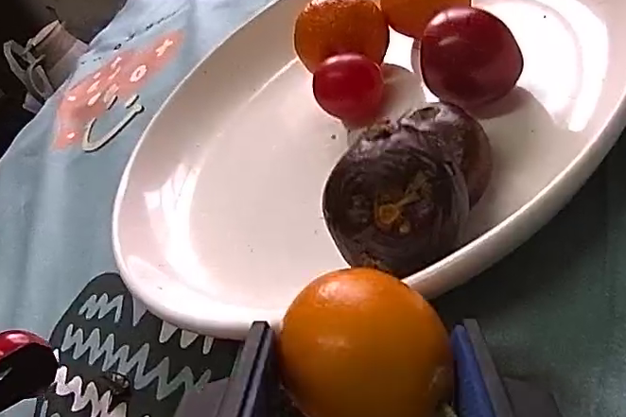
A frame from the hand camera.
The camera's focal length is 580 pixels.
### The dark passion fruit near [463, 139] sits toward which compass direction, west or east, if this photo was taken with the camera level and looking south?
west

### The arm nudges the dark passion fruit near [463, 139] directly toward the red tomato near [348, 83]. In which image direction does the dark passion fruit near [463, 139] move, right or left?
left

